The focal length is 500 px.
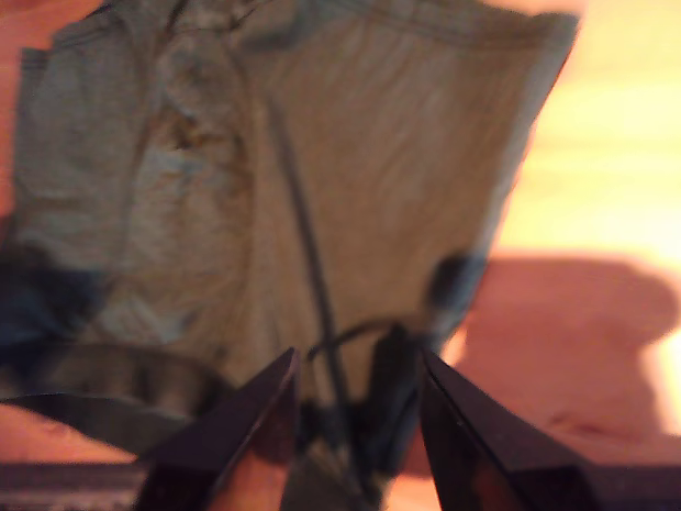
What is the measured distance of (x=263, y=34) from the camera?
31.1 centimetres

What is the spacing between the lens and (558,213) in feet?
0.698

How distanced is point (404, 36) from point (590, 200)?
5.04 inches

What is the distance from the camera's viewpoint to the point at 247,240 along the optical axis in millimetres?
294

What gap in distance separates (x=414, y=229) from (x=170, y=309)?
0.167m

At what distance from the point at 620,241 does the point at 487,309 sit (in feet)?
0.196

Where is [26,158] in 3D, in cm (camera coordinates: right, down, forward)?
(-25.9, -8.0, 42.0)

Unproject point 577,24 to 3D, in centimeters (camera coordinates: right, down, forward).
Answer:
(10.5, -10.2, 22.1)

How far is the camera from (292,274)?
0.904ft

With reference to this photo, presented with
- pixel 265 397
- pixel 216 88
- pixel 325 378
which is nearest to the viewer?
pixel 265 397

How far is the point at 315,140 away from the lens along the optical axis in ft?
0.920

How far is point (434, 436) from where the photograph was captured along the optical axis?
111 millimetres

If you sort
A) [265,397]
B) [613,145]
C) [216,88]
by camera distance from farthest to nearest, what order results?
[216,88], [613,145], [265,397]

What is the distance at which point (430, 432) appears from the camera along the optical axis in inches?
4.48

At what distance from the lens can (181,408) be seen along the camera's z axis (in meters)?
0.299

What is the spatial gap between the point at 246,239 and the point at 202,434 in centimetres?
21.4

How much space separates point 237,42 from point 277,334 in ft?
0.616

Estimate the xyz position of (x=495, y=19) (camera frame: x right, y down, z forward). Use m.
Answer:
(0.074, -0.113, 0.240)

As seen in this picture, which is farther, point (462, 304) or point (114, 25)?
point (114, 25)

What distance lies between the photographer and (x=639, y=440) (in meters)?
0.187

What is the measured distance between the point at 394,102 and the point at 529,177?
0.081 meters

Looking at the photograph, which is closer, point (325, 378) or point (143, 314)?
point (325, 378)

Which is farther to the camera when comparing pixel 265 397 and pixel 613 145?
pixel 613 145
